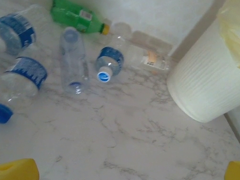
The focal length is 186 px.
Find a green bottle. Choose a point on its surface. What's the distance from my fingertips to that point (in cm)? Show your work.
Where the fingertips would meet: at (131, 169), depth ≈ 9.5 cm
Green bottle: at (75, 14), depth ≈ 48.0 cm
Forward = object depth − fingertip depth = 48.0 − 9.5 = 38.5 cm
Right of the fingertips ≈ -14.1 cm
Down from the fingertips ≈ -28.4 cm
Straight-line distance = √(forward² + right² + down²) = √(38.5² + (-14.1)² + (-28.4)²) = 49.9 cm
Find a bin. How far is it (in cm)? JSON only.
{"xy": [210, 80], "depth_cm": 48.9}
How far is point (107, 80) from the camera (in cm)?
43.0
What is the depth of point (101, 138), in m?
0.37
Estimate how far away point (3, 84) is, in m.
0.28
